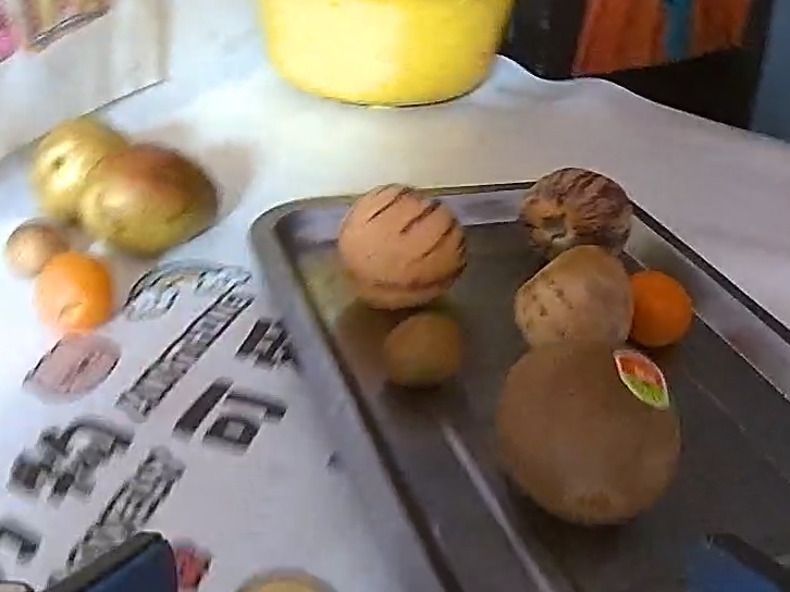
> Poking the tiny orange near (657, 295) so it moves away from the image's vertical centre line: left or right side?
left
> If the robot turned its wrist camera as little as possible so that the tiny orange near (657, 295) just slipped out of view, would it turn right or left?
left
